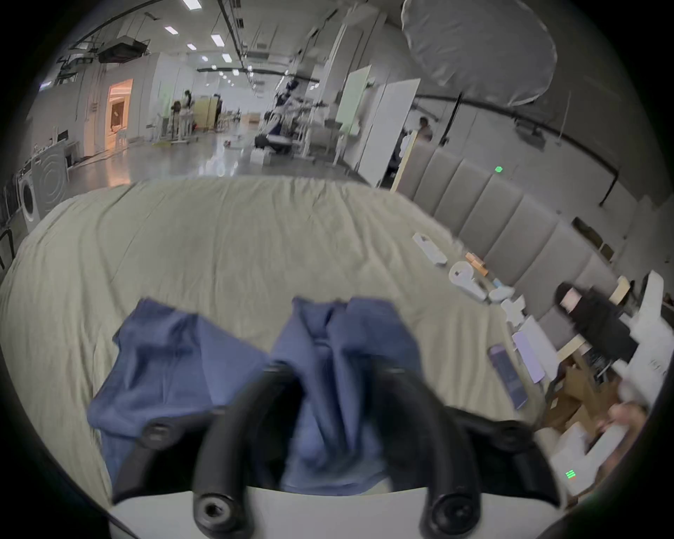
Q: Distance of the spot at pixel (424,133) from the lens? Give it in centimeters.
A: The spot at pixel (424,133) sits about 326.7 cm away.
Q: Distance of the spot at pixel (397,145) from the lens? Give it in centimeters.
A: The spot at pixel (397,145) sits about 221.9 cm away.
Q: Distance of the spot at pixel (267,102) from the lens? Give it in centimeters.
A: The spot at pixel (267,102) sits about 453.8 cm away.
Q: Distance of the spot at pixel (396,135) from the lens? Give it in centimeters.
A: The spot at pixel (396,135) sits about 217.3 cm away.
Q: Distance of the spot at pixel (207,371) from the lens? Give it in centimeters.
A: The spot at pixel (207,371) sits about 18.9 cm away.
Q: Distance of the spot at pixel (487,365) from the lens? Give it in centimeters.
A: The spot at pixel (487,365) sits about 30.3 cm away.
